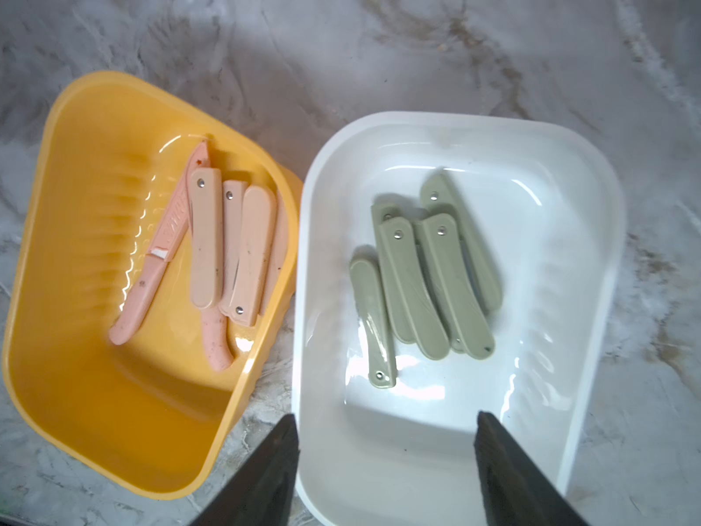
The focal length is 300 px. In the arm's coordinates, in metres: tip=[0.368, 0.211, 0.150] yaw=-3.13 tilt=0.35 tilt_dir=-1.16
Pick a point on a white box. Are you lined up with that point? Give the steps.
White box: at (566, 227)
Where the gripper would land: (414, 315)
Offset right in the picture ≈ 0.099 m
Offset up in the picture ≈ 0.058 m
Picture right, in the arm's axes = (cos(yaw), sin(yaw)) = (cos(-3.13), sin(-3.13)) = (-1.000, -0.012)
Picture up, in the arm's axes = (-sin(yaw), cos(yaw)) = (0.012, -1.000)
Move = offset right × picture right + offset up × picture up = 0.099 × (-1.000, -0.012) + 0.058 × (0.012, -1.000) = (-0.098, -0.059) m
Target = tip + move = (0.368, 0.211) + (-0.098, -0.059) = (0.270, 0.152) m
Distance to move = √((-0.098)² + (-0.059)²) = 0.114 m
Lined up (within 0.02 m)? 0.114 ≥ 0.02, so no
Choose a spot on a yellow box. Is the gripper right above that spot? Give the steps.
Yellow box: at (88, 387)
Where the gripper would land: (414, 315)
Offset right in the picture ≈ -0.266 m
Offset up in the picture ≈ -0.066 m
Picture right, in the arm's axes = (cos(yaw), sin(yaw)) = (cos(-3.13), sin(-3.13)) = (-1.000, -0.012)
Picture up, in the arm's axes = (-sin(yaw), cos(yaw)) = (0.012, -1.000)
Move = offset right × picture right + offset up × picture up = -0.266 × (-1.000, -0.012) + (-0.066) × (0.012, -1.000) = (0.265, 0.069) m
Target = tip + move = (0.368, 0.211) + (0.265, 0.069) = (0.633, 0.280) m
Distance to move = √(0.265² + 0.069²) = 0.274 m
Lined up (within 0.02 m)? 0.274 ≥ 0.02, so no
